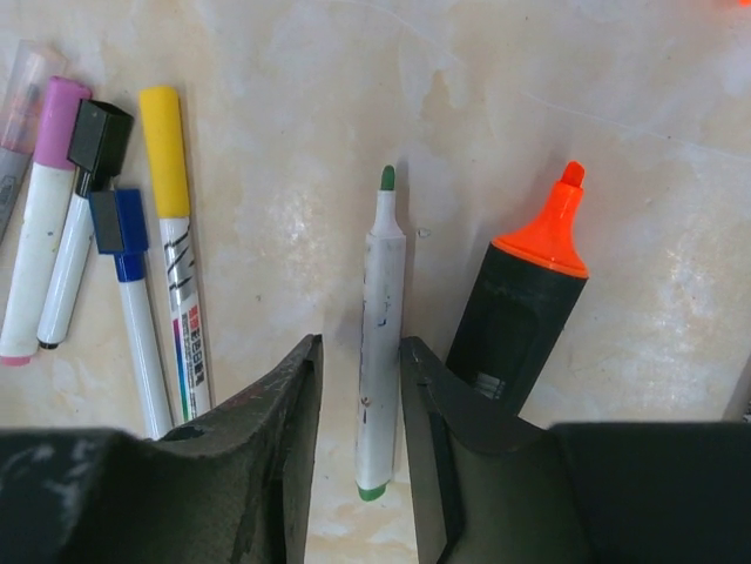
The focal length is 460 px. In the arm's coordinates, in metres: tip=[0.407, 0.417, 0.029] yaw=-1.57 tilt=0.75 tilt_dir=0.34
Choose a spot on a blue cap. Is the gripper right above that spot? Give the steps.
Blue cap: at (119, 217)
Spot straight below the gripper: (363, 348)
Error right in the picture ≈ -0.087 m
Error up in the picture ≈ 0.041 m
Picture right, in the arm's axes = (cos(yaw), sin(yaw)) = (cos(-1.57), sin(-1.57)) = (0.001, -1.000)
Picture up, in the arm's axes = (-sin(yaw), cos(yaw)) = (1.000, 0.001)
Move = error right × picture right + error up × picture up = -0.087 × (0.001, -1.000) + 0.041 × (1.000, 0.001) = (0.041, 0.087) m
Goal = tip + move = (0.407, 0.417) + (0.041, 0.087) = (0.448, 0.504) m
Length of the move = √(0.041² + 0.087²) = 0.096 m
Lined up (within 0.02 m)? 0.096 ≥ 0.02, so no
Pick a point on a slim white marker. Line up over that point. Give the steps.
Slim white marker: at (387, 241)
Spot straight below the gripper: (363, 348)
Error right in the picture ≈ 0.008 m
Error up in the picture ≈ 0.035 m
Picture right, in the arm's axes = (cos(yaw), sin(yaw)) = (cos(-1.57), sin(-1.57)) = (0.001, -1.000)
Picture up, in the arm's axes = (-sin(yaw), cos(yaw)) = (1.000, 0.001)
Move = error right × picture right + error up × picture up = 0.008 × (0.001, -1.000) + 0.035 × (1.000, 0.001) = (0.035, -0.008) m
Goal = tip + move = (0.407, 0.417) + (0.035, -0.008) = (0.442, 0.409) m
Length of the move = √(0.035² + (-0.008)²) = 0.036 m
Lined up before the move (within 0.02 m)? 0.036 ≥ 0.02, so no
